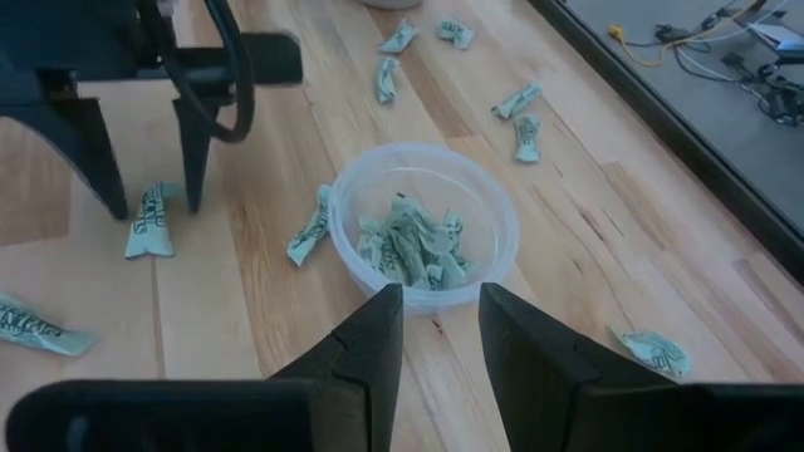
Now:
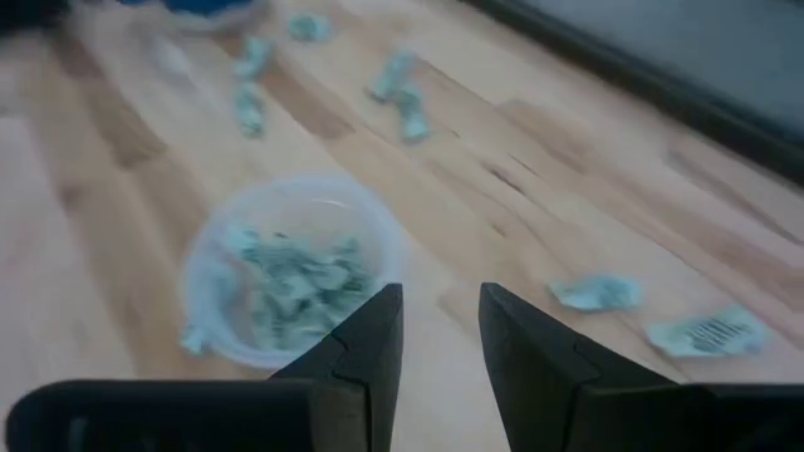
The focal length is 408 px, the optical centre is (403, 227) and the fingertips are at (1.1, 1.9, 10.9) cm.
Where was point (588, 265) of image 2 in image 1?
[648, 324]
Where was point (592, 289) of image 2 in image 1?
[648, 343]
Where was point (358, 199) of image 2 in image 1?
[480, 182]
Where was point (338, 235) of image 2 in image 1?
[449, 212]
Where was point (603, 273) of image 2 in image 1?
[660, 334]
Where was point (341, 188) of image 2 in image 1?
[465, 167]
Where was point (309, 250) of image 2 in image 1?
[422, 214]
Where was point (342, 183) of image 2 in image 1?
[467, 163]
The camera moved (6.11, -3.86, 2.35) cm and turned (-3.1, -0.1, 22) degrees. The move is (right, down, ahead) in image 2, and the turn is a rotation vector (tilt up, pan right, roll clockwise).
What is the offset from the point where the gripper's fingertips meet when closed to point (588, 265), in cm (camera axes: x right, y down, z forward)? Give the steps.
In image 1: (648, 324)
Lens distortion: small
Without the rotation = (648, 324) rotated by (3.1, 0.1, -22) degrees = (662, 204)
Parallax in x = 662 − 588 = 74 px
Pixels from centre = 662 − 403 = 259 px
Depth = (focal length × move right − pixels from centre × move ahead) ÷ parallax = (408 × 6.11 − 259 × 2.35) ÷ 74 = (2492.88 − 608.65) ÷ 74 = 1884.23 ÷ 74 = 25.5 cm
Right of the camera = (x − centre x) × depth ÷ focal length = (588 − 403) × 25.5 ÷ 408 = 11.6 cm
Down from the camera = (y − centre y) × depth ÷ focal length = (265 − 227) × 25.5 ÷ 408 = 2.4 cm
From the fingertips = (right, down, depth) − fingertips = (11.6, 2.4, 25.5) − (1.1, 1.9, 10.9) = (10.5, 0.5, 14.6) cm
Between the fingers? no
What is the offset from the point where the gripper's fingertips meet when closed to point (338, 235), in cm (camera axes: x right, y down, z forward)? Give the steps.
In image 1: (449, 212)
Lens distortion: small
Without the rotation = (449, 212) rotated by (3.1, 0.1, -22) degrees = (437, 174)
Parallax in x = 437 − 338 = 99 px
Pixels from centre = 437 − 403 = 34 px
Depth = (focal length × move right − pixels from centre × move ahead) ÷ parallax = (408 × 6.11 − 34 × 2.35) ÷ 99 = (2492.88 − 79.9) ÷ 99 = 2412.98 ÷ 99 = 24.4 cm
Right of the camera = (x − centre x) × depth ÷ focal length = (338 − 403) × 24.4 ÷ 408 = -3.9 cm
Down from the camera = (y − centre y) × depth ÷ focal length = (235 − 227) × 24.4 ÷ 408 = 0.5 cm
From the fingertips = (right, down, depth) − fingertips = (-3.9, 0.5, 24.4) − (1.1, 1.9, 10.9) = (-5.0, -1.4, 13.5) cm
Between the fingers? no
